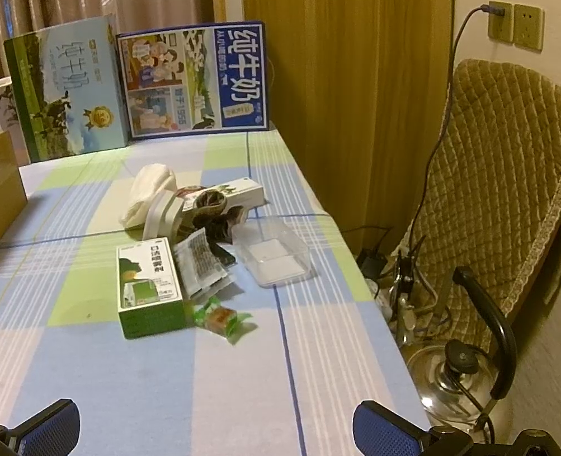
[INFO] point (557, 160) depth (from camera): 56.8 centimeters
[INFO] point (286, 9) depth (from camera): 81.9 centimeters
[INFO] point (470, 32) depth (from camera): 84.0 centimeters
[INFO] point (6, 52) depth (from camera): 61.8 centimeters
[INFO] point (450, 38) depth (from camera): 90.6 centimeters
